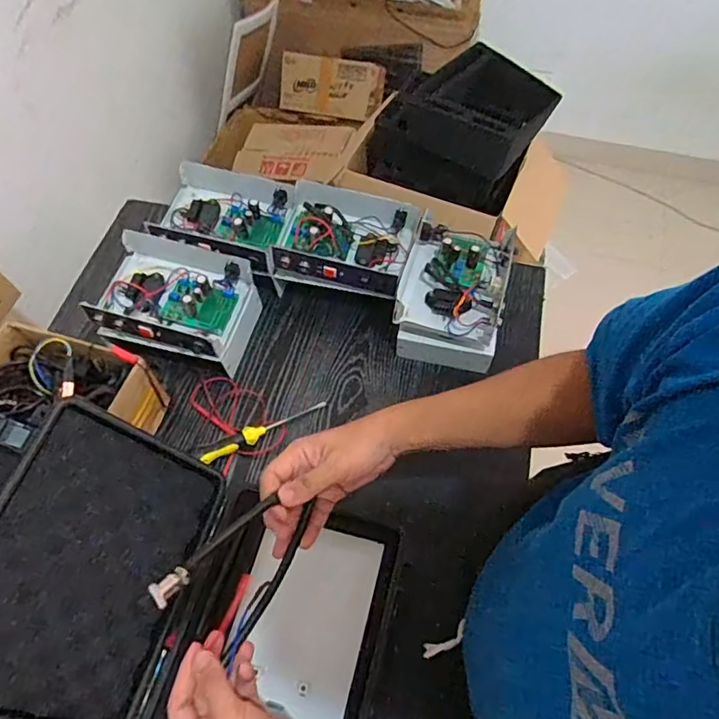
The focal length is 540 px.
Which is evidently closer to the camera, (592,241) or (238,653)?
(238,653)

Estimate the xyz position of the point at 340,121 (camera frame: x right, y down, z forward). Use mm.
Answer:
(-66, -836, 1905)

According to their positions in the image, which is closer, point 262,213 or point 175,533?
point 175,533

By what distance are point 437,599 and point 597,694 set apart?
341 mm

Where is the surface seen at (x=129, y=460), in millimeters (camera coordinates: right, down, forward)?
(-244, 108, 577)

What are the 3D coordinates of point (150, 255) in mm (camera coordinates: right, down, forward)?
(-325, -161, 843)

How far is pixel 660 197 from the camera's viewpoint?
208.0 centimetres

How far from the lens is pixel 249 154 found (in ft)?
5.61

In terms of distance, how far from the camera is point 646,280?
2.13 meters

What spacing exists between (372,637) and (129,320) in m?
0.52

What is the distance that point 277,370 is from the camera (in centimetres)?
83.8

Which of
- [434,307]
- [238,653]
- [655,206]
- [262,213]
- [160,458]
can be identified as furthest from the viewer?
[655,206]

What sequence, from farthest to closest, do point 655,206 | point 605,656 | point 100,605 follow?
point 655,206, point 100,605, point 605,656

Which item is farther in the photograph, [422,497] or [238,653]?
[422,497]

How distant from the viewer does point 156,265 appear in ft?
2.78

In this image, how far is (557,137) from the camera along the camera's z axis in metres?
2.05

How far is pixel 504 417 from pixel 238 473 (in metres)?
0.41

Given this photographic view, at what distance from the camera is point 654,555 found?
279mm

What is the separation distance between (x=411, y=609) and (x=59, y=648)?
14.16 inches

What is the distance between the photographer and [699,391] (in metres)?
0.30

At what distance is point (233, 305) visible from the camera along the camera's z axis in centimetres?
82.6

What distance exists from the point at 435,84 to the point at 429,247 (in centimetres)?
33.9

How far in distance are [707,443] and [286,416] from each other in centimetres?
60.4
